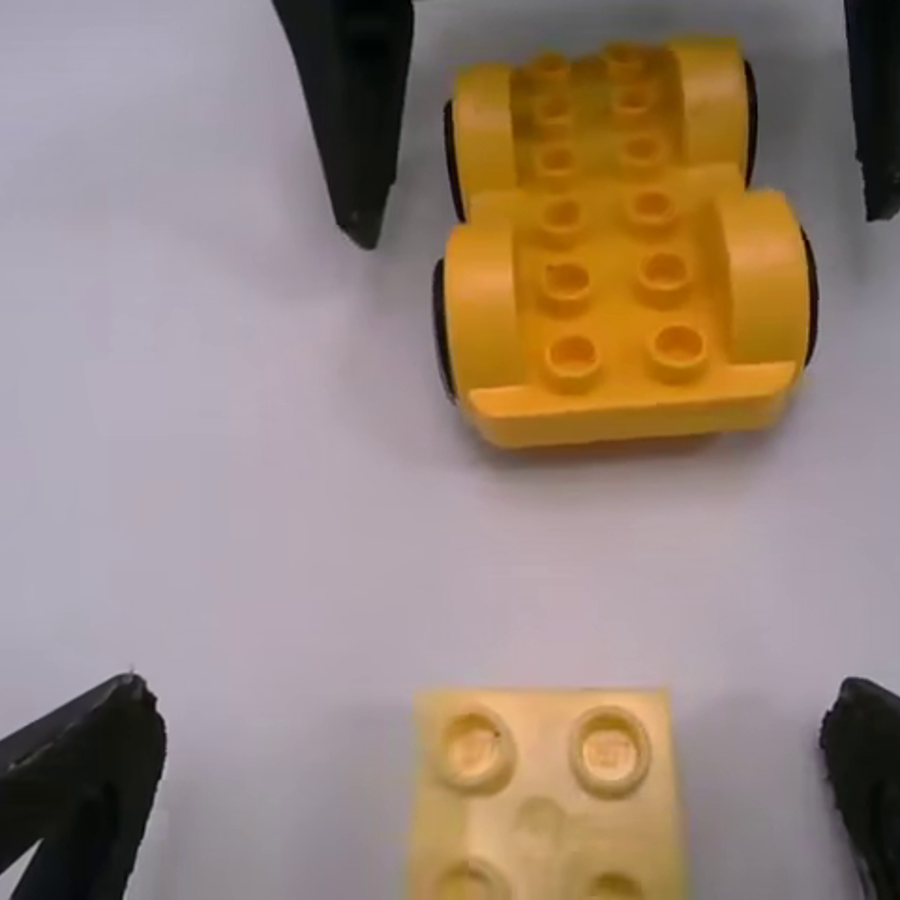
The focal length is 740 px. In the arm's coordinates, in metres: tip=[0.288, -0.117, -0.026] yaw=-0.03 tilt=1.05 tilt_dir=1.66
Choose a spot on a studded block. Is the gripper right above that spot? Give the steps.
Studded block: at (544, 797)
Going straight down, the gripper lands at: (488, 722)
Error right in the image ≈ 0.007 m
Error up in the image ≈ -0.010 m
Image right, in the arm's axes = (cos(yaw), sin(yaw)) = (cos(-0.03), sin(-0.03)) = (1.000, -0.030)
Image up, in the arm's axes = (-sin(yaw), cos(yaw)) = (0.030, 1.000)
Move = error right · image right + error up · image up = 0.007 · (1.000, -0.030) + (-0.010) · (0.030, 1.000) = (0.007, -0.010) m
New position = tip + move = (0.288, -0.117) + (0.007, -0.010) = (0.295, -0.127) m
Distance to move = √(0.007² + (-0.010)²) = 0.012 m
Lined up (within 0.02 m)? 0.012 < 0.02, so yes
